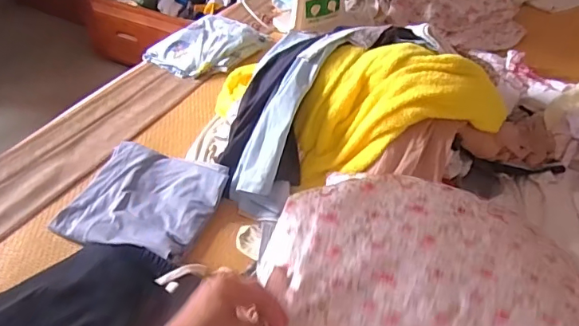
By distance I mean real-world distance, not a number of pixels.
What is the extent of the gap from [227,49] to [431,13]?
550mm

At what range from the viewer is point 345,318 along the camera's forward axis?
0.48m

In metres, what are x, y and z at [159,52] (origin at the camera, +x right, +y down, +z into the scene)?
(-0.307, -0.263, 1.111)

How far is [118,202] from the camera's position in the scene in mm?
779

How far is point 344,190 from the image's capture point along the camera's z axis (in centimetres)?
59.7

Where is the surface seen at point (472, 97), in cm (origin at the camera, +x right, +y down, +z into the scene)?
(26.0, -9.5, 68.8)

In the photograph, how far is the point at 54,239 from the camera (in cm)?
73.7

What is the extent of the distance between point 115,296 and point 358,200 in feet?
1.07

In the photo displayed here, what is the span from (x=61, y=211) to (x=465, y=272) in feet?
2.01

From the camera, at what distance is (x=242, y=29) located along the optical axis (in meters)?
1.17

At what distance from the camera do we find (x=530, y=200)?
767 mm

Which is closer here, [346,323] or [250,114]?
[346,323]

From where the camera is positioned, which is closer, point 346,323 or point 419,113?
point 346,323

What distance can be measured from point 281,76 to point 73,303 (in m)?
0.45

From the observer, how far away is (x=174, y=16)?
68.59 inches

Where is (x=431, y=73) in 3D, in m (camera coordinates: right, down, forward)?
(0.207, -0.132, 0.701)

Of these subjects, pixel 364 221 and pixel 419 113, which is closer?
pixel 364 221

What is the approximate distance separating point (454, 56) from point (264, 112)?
0.30 m

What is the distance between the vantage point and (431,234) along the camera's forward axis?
54.2cm

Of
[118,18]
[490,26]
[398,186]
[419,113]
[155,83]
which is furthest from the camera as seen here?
[118,18]

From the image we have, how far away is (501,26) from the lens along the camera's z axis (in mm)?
1197

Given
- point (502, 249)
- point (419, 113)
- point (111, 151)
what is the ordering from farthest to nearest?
1. point (111, 151)
2. point (419, 113)
3. point (502, 249)

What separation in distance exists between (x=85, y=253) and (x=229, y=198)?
0.23 meters
